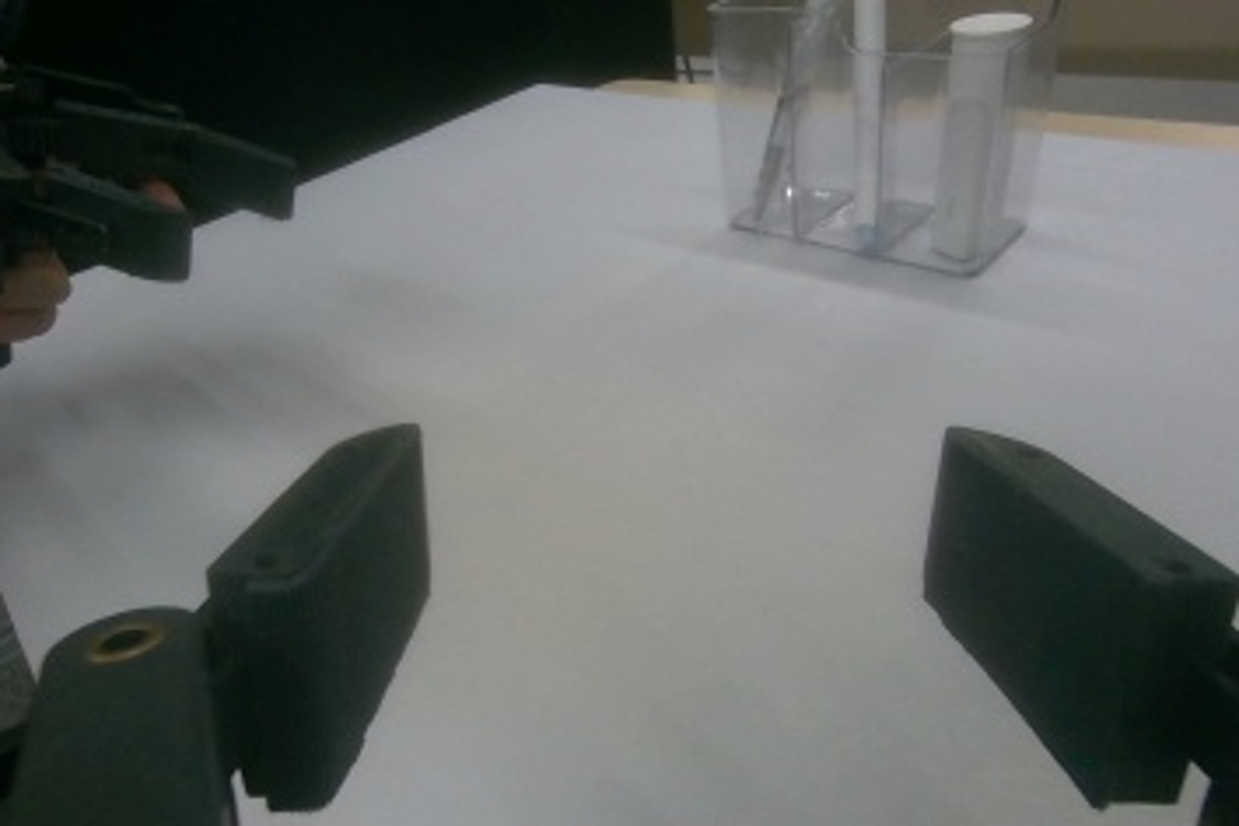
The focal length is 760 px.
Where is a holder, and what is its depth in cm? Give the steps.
Pixel: (883, 96)
Endpoints: (722, 138), (1037, 138)
Size in pixels = 1037 - 722 = 315 px
True size: about 13.0 cm
Depth = focal length * true size / size in pixels = 760 * 13.0 / 315 = 31.4 cm
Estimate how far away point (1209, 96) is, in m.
1.387
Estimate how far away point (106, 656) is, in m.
0.062
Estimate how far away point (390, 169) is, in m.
0.551
